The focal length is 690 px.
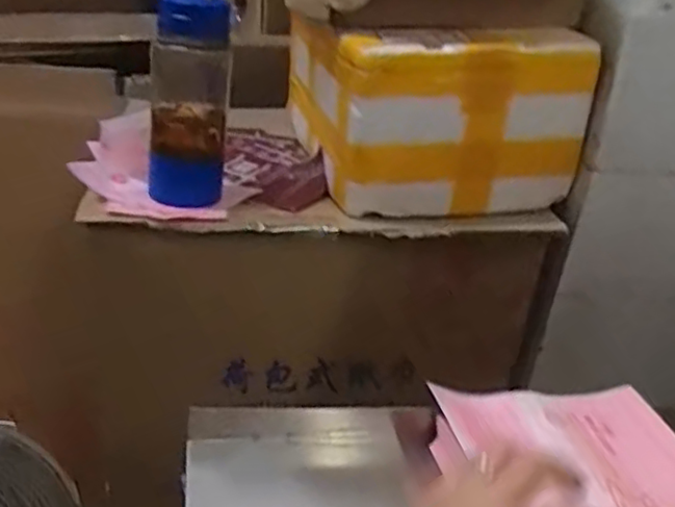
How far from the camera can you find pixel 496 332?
2.652ft

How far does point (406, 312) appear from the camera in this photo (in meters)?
0.777

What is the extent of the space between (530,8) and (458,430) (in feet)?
1.461

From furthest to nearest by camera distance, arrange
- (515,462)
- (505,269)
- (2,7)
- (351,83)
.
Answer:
(2,7) > (505,269) > (351,83) > (515,462)

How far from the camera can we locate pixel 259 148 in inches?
35.05

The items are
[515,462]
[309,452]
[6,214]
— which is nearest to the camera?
[515,462]

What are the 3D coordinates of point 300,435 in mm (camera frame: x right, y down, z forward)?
(-30, 143, 536)

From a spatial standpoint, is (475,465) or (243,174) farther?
(243,174)

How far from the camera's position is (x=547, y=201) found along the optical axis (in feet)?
2.500

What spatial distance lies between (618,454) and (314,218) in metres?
0.361

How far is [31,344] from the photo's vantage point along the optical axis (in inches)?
44.97

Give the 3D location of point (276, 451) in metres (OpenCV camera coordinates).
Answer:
(-0.049, 0.159, 0.547)

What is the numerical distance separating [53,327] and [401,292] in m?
0.680

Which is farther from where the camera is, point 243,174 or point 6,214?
point 6,214

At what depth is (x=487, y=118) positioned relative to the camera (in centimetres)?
69.1

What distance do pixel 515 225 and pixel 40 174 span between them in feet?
2.260

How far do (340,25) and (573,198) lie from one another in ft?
1.011

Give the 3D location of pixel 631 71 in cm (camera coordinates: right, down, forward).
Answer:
(28.7, -17.8, 69.4)

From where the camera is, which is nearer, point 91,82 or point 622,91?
point 622,91

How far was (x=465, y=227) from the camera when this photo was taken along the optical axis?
0.729m

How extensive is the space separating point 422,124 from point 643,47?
0.221m

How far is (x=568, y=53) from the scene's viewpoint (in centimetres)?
68.0

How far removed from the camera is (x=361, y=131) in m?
0.667
